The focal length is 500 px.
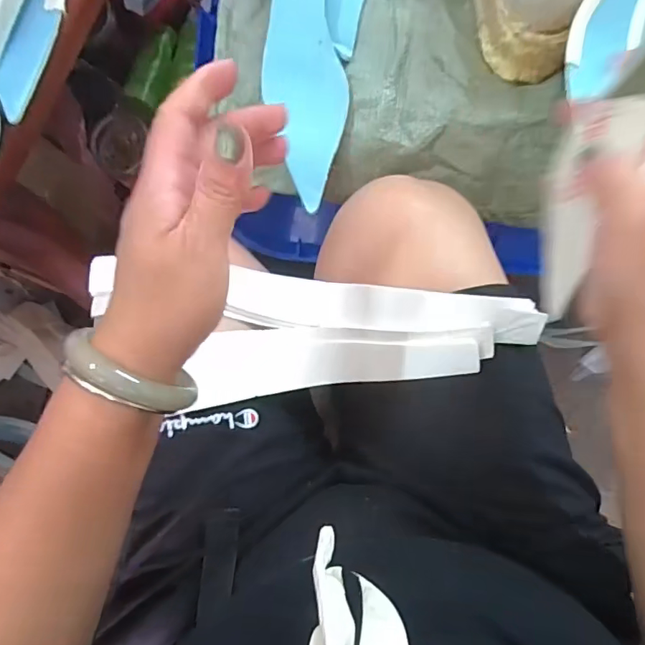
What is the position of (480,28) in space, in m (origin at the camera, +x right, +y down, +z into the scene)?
(0.145, -0.256, 0.478)

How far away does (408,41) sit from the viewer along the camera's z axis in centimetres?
47.0

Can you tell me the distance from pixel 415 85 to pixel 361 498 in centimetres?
35.6

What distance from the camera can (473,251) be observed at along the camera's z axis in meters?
0.413

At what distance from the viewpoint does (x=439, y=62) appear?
46.6cm

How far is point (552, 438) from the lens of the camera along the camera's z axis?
376 millimetres

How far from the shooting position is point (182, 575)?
0.349 m

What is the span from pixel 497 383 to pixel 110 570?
0.295 m

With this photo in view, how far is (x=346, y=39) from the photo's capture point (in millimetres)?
485

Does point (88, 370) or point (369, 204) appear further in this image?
point (369, 204)

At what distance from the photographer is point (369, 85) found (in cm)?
47.7

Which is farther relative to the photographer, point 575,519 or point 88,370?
point 575,519

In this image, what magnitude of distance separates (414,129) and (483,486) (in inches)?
12.45

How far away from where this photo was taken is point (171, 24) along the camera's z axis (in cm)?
82.1

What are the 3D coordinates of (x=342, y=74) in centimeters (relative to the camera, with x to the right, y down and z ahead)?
(2.2, -21.2, 47.5)

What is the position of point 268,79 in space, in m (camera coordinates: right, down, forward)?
(-0.044, -0.211, 0.488)

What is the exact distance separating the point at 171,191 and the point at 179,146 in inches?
0.95

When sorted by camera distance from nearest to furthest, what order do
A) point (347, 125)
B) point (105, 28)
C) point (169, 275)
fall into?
point (169, 275) < point (347, 125) < point (105, 28)

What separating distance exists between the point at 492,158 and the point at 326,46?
176 mm

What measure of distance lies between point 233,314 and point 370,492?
0.178m

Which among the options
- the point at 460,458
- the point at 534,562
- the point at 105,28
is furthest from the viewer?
the point at 105,28

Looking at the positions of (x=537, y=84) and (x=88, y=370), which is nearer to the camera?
(x=88, y=370)

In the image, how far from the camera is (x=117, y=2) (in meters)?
0.778
